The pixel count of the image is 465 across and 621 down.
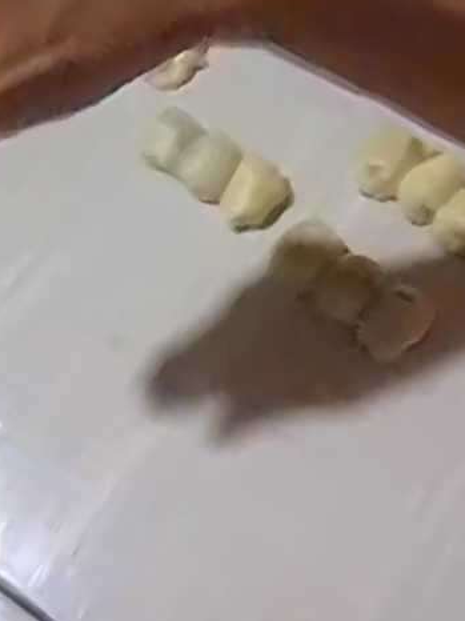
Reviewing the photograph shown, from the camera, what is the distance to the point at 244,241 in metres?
0.461

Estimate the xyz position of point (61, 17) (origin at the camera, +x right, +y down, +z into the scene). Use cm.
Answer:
(-4.0, -6.9, 18.2)

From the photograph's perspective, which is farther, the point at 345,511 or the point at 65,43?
the point at 345,511

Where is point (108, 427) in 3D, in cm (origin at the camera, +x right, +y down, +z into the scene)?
(-6.5, 6.1, 41.4)

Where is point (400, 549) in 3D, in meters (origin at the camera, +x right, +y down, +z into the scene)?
(0.085, 0.122, 0.410)

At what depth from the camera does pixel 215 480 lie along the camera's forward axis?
1.353ft

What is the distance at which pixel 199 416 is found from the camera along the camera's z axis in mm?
418

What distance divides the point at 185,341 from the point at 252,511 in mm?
96

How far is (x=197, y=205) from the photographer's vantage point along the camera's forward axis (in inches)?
18.34

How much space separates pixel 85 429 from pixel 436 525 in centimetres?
18.8

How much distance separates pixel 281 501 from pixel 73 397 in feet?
0.399

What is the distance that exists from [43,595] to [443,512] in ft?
0.679

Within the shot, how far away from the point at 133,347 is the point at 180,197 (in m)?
0.097

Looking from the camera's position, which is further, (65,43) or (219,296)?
(219,296)

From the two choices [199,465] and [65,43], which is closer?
[65,43]

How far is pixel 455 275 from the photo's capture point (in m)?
0.461

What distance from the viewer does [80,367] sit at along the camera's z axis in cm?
41.7

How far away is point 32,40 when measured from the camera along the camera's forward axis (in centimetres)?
18.2

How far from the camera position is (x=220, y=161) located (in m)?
0.471

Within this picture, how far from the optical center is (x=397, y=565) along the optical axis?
1.340ft

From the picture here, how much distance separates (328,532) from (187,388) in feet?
0.340
